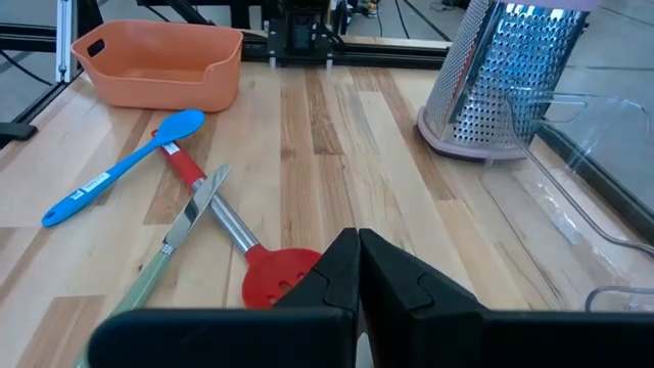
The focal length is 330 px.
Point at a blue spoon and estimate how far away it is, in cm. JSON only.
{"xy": [182, 123], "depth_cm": 41.2}
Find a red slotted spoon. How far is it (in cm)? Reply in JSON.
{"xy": [280, 266], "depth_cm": 28.1}
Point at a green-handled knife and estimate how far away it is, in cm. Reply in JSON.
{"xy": [137, 295], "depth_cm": 26.1}
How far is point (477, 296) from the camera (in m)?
0.298
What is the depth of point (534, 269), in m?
0.327
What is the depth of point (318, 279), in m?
0.068
